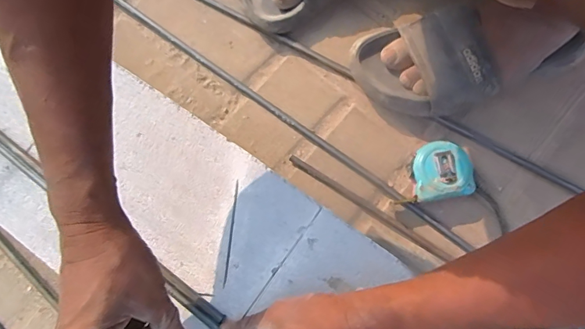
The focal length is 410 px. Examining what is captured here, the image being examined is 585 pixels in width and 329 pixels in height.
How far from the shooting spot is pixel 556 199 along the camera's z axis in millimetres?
464

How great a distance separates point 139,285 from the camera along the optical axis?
0.285m

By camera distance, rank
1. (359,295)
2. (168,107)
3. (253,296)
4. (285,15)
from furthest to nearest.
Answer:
1. (285,15)
2. (168,107)
3. (253,296)
4. (359,295)

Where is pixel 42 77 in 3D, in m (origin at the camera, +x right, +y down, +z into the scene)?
(-0.160, -0.056, 0.264)

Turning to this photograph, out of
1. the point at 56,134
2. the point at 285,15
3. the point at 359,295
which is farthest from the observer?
the point at 285,15

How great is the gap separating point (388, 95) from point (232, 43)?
21.5cm

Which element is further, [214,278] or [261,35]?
[261,35]

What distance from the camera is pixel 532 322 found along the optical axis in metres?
0.271

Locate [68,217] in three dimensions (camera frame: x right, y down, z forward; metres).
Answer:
(-0.153, 0.036, 0.281)

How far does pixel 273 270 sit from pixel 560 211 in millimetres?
241

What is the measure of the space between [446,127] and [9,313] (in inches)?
21.44

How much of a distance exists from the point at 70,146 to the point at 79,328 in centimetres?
11.8

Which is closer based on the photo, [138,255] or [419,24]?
[138,255]

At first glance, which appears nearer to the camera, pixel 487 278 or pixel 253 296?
pixel 487 278

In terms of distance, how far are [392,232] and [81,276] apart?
0.324 meters

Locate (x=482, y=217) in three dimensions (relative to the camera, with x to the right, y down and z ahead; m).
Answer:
(0.215, 0.060, 0.465)

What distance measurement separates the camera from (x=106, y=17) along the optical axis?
0.987 feet

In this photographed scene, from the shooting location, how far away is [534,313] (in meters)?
0.265

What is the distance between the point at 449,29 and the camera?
1.492ft

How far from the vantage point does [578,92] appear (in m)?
0.496

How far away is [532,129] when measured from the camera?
1.614ft

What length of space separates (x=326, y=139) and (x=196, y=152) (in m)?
0.162

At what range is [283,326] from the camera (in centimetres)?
32.8
